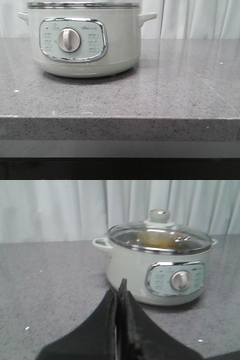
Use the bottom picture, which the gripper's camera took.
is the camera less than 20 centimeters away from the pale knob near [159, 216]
No
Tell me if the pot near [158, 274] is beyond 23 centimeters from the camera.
Yes
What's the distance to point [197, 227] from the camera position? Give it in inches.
About 37.4 inches
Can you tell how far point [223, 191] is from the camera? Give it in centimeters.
About 89.5 centimeters
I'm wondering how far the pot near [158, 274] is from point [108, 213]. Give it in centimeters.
About 52.3 centimeters
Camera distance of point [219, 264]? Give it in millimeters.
About 621 millimeters
